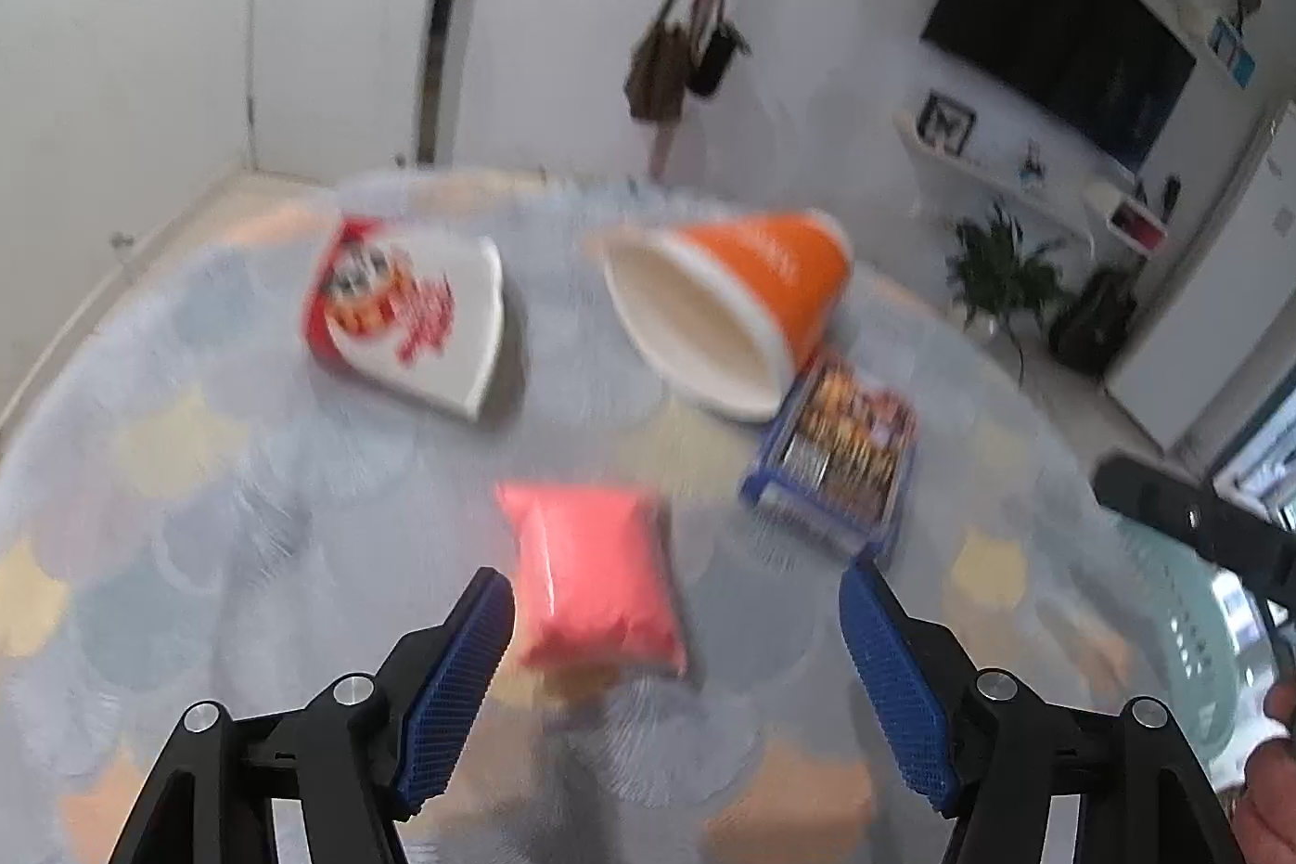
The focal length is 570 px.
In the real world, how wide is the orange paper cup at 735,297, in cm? about 9.0 cm
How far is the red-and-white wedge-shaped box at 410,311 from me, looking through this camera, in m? about 0.173 m
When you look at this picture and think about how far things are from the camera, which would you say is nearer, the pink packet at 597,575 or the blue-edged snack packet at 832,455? the pink packet
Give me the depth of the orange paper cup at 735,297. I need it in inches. about 7.9 in
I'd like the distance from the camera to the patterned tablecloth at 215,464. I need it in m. about 0.146 m
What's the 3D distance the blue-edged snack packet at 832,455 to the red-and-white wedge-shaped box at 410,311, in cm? about 15.9 cm
